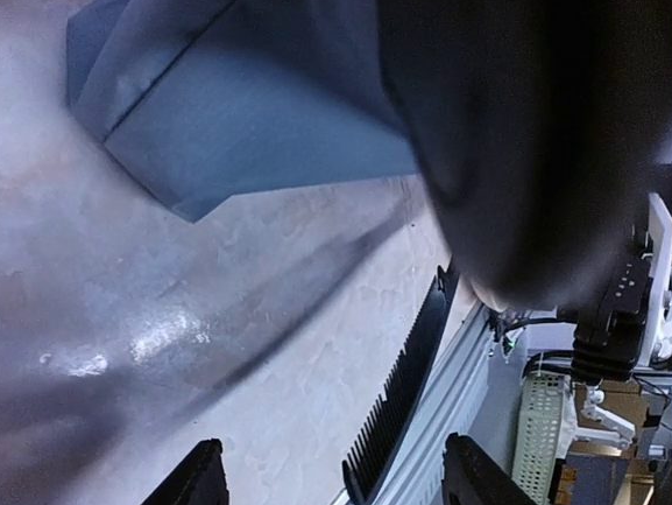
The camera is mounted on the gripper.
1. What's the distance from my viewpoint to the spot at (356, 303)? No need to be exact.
Approximately 20 centimetres
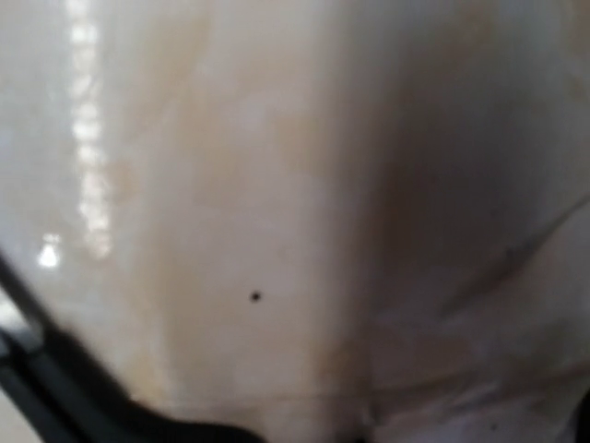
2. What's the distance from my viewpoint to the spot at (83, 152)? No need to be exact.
Approximately 6 centimetres
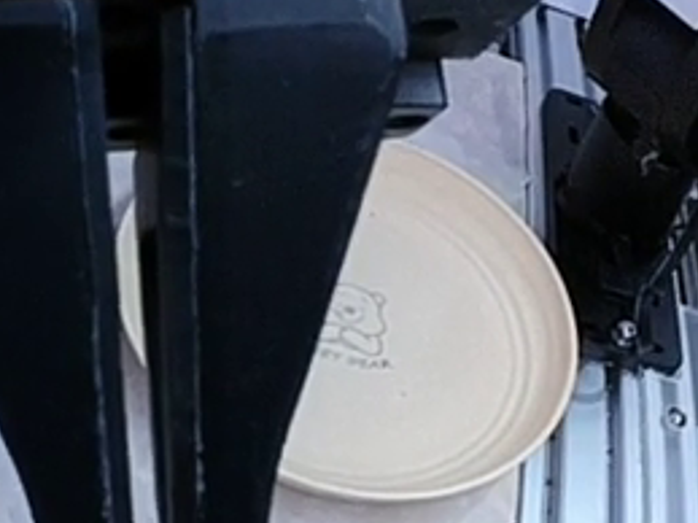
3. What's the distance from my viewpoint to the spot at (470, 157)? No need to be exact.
Approximately 52 centimetres
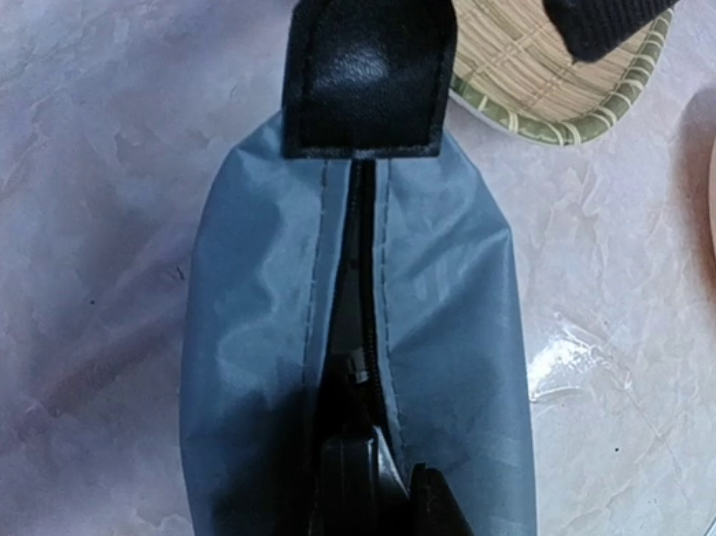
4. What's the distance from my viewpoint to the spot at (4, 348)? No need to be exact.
Approximately 15 centimetres
